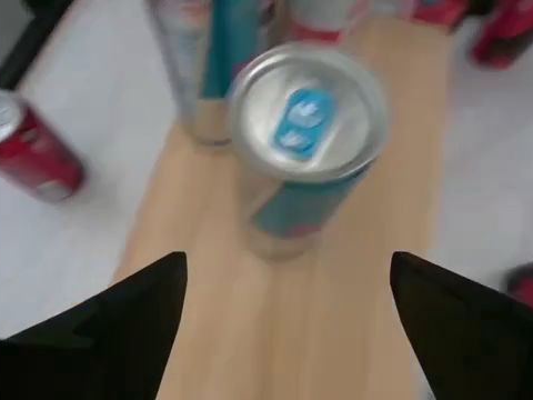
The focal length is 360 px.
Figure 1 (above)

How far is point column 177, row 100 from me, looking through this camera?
218mm
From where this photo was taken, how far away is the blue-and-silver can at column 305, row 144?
109mm
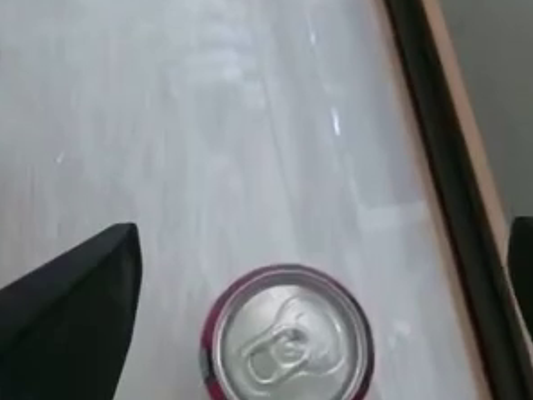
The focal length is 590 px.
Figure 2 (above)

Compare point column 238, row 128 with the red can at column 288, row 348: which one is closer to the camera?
The red can at column 288, row 348
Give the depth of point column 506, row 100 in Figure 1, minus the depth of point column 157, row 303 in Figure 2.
126mm
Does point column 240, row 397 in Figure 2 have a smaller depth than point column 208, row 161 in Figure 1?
Yes
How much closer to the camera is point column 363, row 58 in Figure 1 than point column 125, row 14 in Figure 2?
105mm
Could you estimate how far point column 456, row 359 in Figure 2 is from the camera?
327mm
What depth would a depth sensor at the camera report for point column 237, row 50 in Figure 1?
168mm
